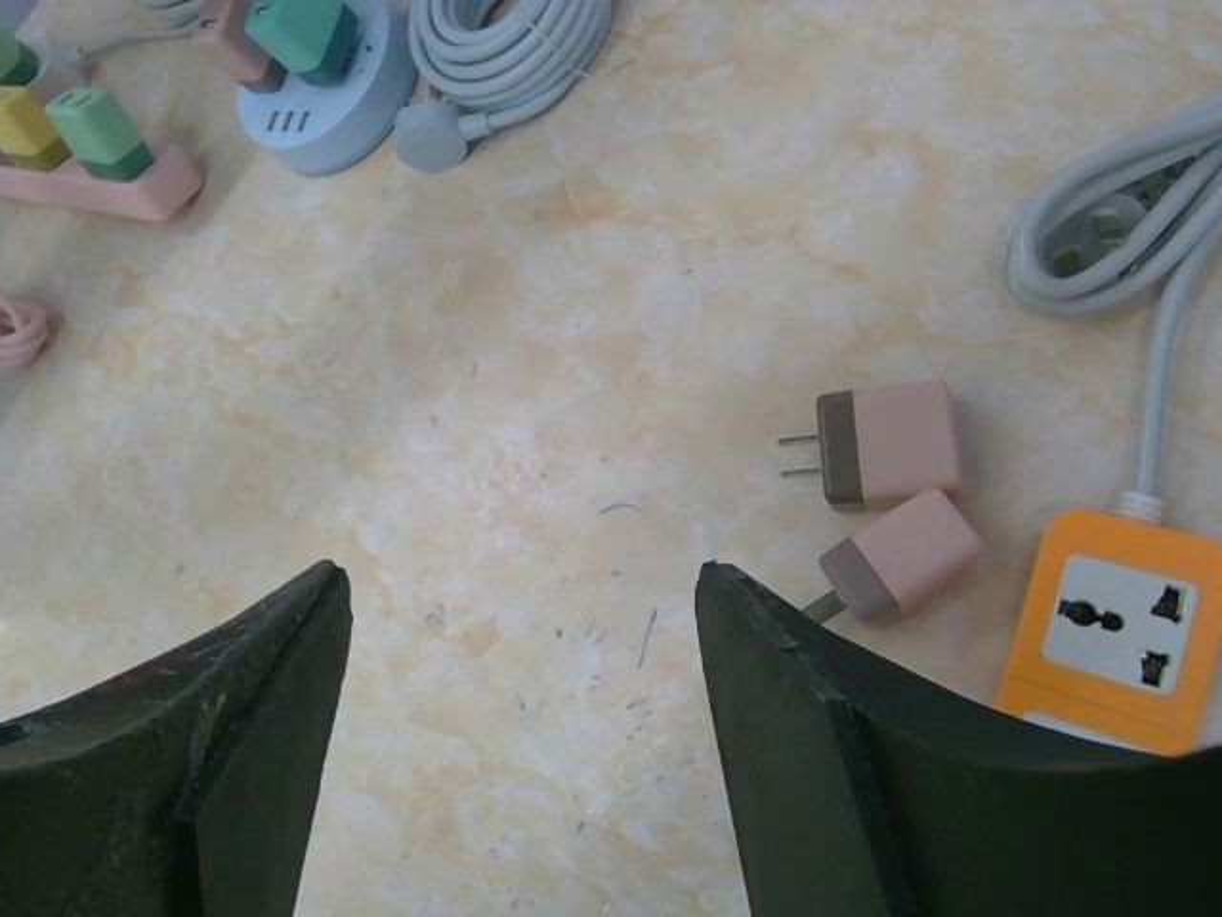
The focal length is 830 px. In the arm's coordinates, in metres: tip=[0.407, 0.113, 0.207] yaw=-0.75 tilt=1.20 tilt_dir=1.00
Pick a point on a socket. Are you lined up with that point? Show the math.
Socket: at (1125, 606)
Spot straight below the gripper: (739, 650)
Error right in the image ≈ 0.121 m
Error up in the image ≈ 0.006 m
Image right, in the arm's axes = (cos(yaw), sin(yaw)) = (cos(-0.75), sin(-0.75)) = (0.732, -0.682)
Image up, in the arm's axes = (-sin(yaw), cos(yaw)) = (0.682, 0.732)
Move = error right × image right + error up × image up = 0.121 × (0.732, -0.682) + 0.006 × (0.682, 0.732) = (0.093, -0.078) m
Target = tip + move = (0.407, 0.113) + (0.093, -0.078) = (0.500, 0.035) m
Length of the move = √(0.093² + (-0.078)²) = 0.121 m
Lined up (within 0.02 m)? 0.121 ≥ 0.02, so no
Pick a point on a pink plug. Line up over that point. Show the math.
Pink plug: at (890, 564)
Spot straight below the gripper: (739, 650)
Error right in the image ≈ 0.058 m
Error up in the image ≈ 0.021 m
Image right, in the arm's axes = (cos(yaw), sin(yaw)) = (cos(-0.75), sin(-0.75)) = (0.732, -0.682)
Image up, in the arm's axes = (-sin(yaw), cos(yaw)) = (0.682, 0.732)
Move = error right × image right + error up × image up = 0.058 × (0.732, -0.682) + 0.021 × (0.682, 0.732) = (0.057, -0.024) m
Target = tip + move = (0.407, 0.113) + (0.057, -0.024) = (0.464, 0.089) m
Length of the move = √(0.057² + (-0.024)²) = 0.062 m
Lined up to begin with (within 0.02 m)? 0.062 ≥ 0.02, so no
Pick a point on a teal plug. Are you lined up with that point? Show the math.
Teal plug: at (304, 46)
Spot straight below the gripper: (739, 650)
Error right in the image ≈ -0.187 m
Error up in the image ≈ 0.299 m
Image right, in the arm's axes = (cos(yaw), sin(yaw)) = (cos(-0.75), sin(-0.75)) = (0.732, -0.682)
Image up, in the arm's axes = (-sin(yaw), cos(yaw)) = (0.682, 0.732)
Move = error right × image right + error up × image up = -0.187 × (0.732, -0.682) + 0.299 × (0.682, 0.732) = (0.067, 0.346) m
Target = tip + move = (0.407, 0.113) + (0.067, 0.346) = (0.474, 0.459) m
Length of the move = √(0.067² + 0.346²) = 0.352 m
Lined up (within 0.02 m)? 0.352 ≥ 0.02, so no
